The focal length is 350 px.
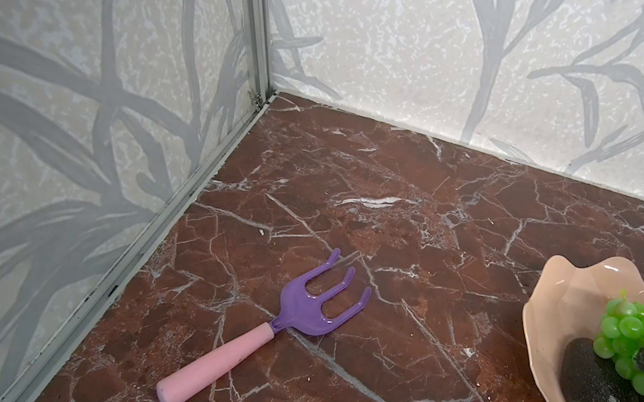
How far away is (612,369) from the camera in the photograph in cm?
28.8

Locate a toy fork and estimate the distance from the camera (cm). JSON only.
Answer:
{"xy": [314, 308], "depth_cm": 38.3}

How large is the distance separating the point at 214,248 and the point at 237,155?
156mm

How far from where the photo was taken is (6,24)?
12.66 inches

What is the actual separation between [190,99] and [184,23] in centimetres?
9.0

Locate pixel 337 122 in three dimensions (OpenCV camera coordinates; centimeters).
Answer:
(3.2, -12.5, 61.9)

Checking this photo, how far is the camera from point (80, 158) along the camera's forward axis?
1.329ft

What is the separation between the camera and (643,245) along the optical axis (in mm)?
466

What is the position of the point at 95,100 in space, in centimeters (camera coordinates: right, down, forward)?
(-22.0, -9.2, 40.8)

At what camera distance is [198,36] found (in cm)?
52.7

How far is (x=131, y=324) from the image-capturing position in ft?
1.242

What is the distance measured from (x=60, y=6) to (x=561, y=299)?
1.850 ft

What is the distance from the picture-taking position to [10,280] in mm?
370

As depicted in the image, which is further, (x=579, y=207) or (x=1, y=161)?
(x=579, y=207)

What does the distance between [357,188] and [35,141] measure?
1.111 feet

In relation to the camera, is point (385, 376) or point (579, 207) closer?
point (385, 376)

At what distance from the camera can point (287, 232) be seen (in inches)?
18.08

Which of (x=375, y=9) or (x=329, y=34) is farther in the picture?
(x=329, y=34)
